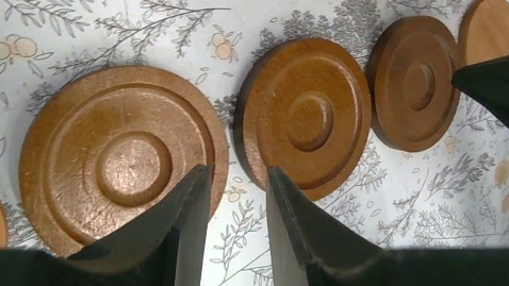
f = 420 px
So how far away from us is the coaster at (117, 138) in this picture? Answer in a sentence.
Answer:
The picture puts the coaster at (117, 138) at a depth of 8.3 in.
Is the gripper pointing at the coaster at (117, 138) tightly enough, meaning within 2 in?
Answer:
no
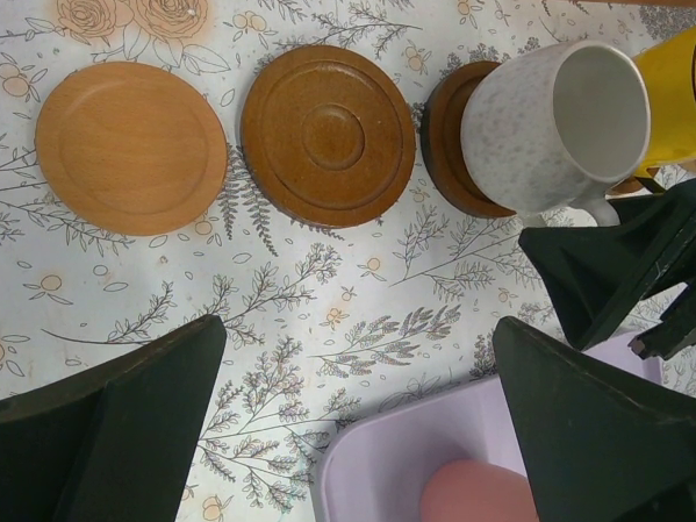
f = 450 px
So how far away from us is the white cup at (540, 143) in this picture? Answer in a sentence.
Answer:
The picture puts the white cup at (540, 143) at a depth of 9.2 in.
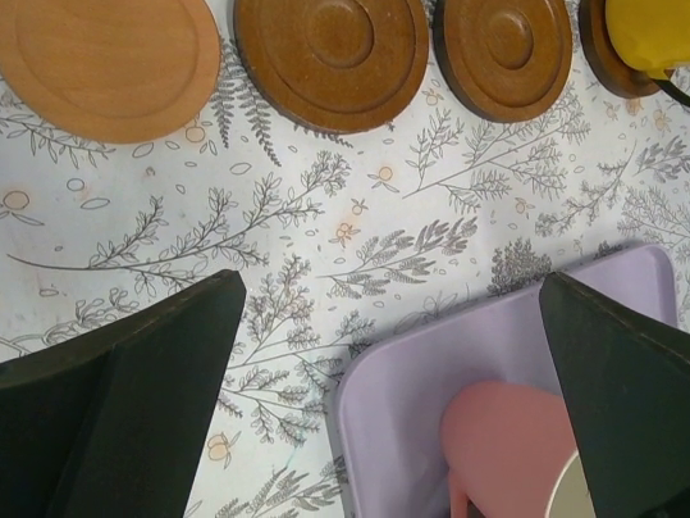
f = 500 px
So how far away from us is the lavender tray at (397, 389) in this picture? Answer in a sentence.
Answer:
The picture puts the lavender tray at (397, 389) at a depth of 11.8 in.
